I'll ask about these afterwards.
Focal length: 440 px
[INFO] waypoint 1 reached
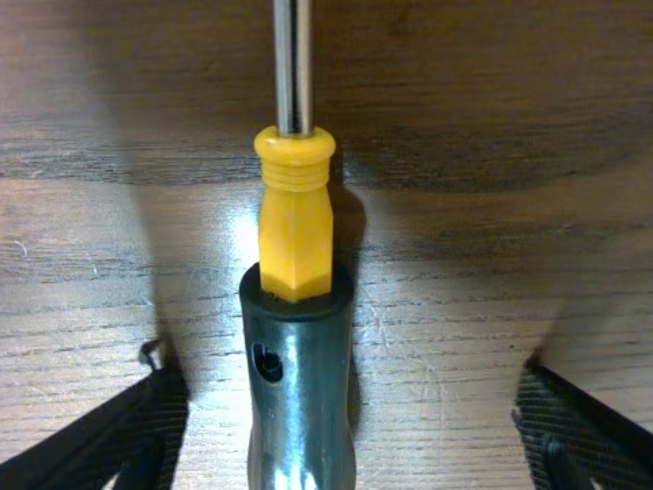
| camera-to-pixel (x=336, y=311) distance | 6.6 cm |
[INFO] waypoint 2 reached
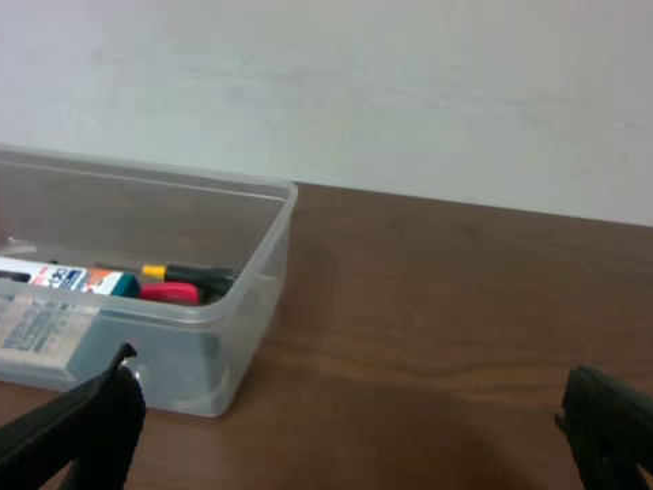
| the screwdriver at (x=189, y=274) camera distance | 38.6 cm |
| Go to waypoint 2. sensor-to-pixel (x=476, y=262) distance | 47.3 cm |
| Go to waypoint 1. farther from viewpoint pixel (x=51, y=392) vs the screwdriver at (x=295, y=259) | pixel (x=51, y=392) |
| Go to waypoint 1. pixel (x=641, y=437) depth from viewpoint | 6.5 cm |
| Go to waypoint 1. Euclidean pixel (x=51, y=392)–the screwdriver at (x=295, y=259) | 7.7 cm |
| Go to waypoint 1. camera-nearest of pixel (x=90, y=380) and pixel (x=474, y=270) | pixel (x=474, y=270) |
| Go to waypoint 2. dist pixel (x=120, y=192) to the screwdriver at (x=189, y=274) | 10.3 cm |
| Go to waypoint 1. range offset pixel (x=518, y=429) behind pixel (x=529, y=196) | 2.4 cm |
